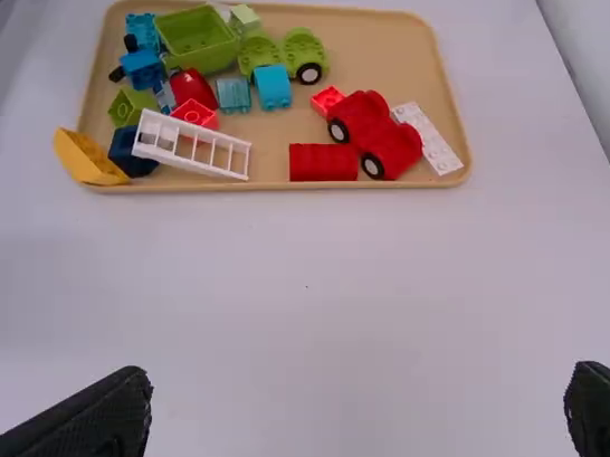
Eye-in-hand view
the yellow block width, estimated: 34 mm
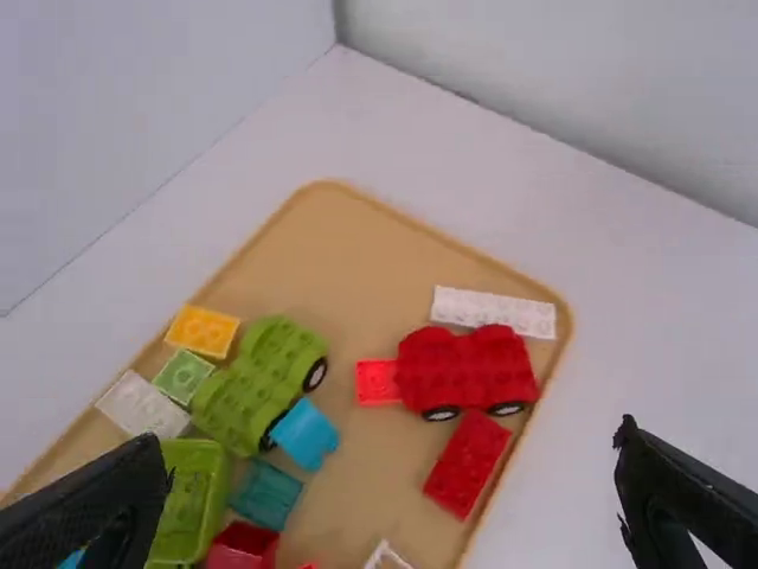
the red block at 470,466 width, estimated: 33 mm
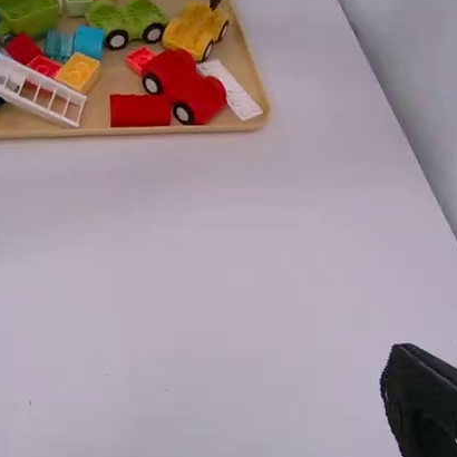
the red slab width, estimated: 35 mm
